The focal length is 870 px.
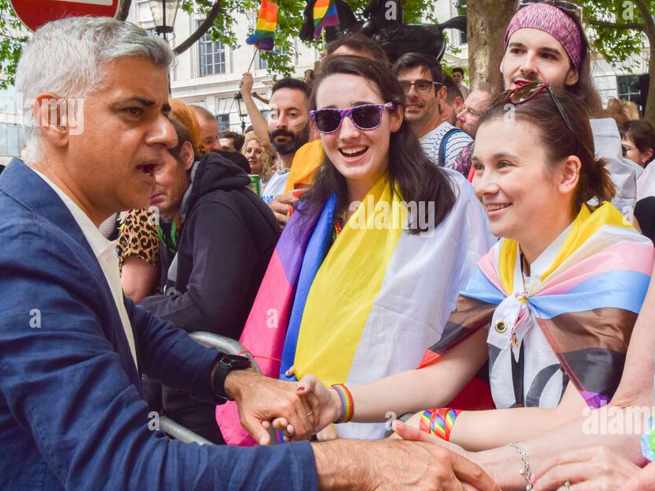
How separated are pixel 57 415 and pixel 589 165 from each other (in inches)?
68.4

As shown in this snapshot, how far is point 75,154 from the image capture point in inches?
92.3

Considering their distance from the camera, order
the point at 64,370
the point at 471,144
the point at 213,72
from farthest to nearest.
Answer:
the point at 213,72
the point at 471,144
the point at 64,370

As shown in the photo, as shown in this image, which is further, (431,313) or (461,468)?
(431,313)

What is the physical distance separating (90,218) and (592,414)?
57.5 inches

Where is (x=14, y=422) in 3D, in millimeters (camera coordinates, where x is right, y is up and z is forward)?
(-696, -396, 1987)

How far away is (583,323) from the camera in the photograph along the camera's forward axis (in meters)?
2.30

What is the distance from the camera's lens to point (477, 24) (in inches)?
275

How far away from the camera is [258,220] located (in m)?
3.78

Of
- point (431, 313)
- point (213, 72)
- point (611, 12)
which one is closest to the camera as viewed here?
point (431, 313)

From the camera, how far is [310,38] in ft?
23.3

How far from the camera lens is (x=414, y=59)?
15.9 feet

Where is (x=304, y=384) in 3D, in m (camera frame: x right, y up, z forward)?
(-0.07, -0.43, 2.71)

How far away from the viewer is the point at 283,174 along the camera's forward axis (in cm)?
537

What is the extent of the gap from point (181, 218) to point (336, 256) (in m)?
0.91

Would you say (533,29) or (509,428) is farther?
(533,29)

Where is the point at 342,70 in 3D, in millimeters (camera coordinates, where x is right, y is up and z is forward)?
(63, 711, 3533)

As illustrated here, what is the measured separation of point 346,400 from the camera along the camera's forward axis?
284 centimetres

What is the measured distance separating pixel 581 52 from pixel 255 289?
1772 millimetres

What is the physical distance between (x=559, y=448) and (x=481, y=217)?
1.26 m

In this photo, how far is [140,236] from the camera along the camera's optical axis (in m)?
4.25

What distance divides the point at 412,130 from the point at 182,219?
1.11m

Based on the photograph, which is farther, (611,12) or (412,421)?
(611,12)
